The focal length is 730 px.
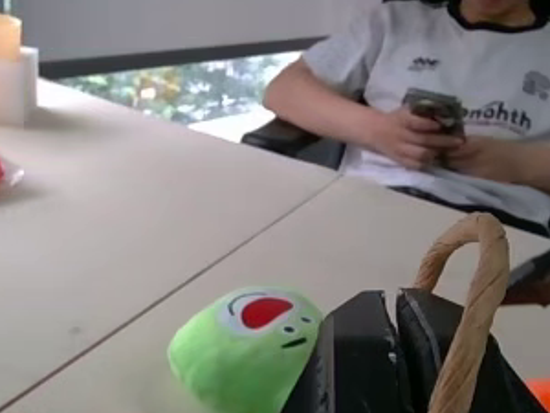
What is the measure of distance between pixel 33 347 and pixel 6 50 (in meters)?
0.393

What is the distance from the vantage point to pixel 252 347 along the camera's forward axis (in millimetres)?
344

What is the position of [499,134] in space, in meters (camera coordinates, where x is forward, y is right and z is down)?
(1.130, 0.353, -0.112)

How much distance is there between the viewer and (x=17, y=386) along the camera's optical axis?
0.353 m

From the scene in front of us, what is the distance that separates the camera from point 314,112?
1.166 meters

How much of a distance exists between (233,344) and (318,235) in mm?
242

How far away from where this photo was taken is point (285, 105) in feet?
3.940

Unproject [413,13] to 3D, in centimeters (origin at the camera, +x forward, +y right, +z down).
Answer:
(125.4, 23.7, -32.7)

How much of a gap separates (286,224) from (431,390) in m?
0.522

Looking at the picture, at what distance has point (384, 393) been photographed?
0.067 metres

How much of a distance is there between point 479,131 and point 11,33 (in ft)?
2.351

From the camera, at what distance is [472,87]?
116.8 cm

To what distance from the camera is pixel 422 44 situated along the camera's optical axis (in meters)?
1.213

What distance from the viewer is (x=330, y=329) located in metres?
0.080

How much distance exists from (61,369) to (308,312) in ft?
0.429

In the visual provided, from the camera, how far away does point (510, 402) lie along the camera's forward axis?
6.6 centimetres

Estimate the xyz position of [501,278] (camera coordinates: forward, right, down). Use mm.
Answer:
(69, 22, 7)
